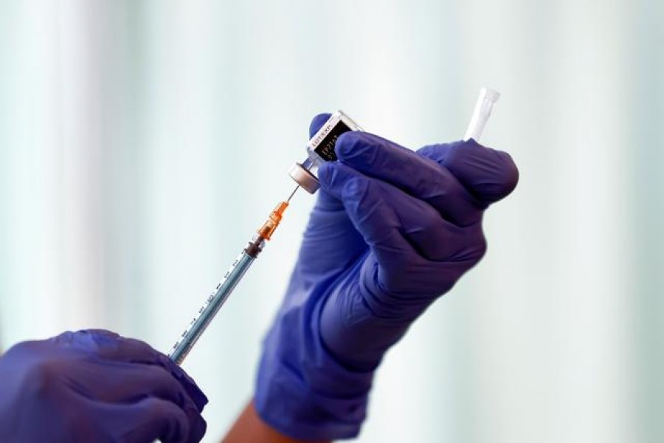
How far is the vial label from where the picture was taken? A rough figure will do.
0.45m
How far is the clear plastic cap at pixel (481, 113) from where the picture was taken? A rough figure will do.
0.45m
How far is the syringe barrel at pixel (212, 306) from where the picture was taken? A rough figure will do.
0.47m
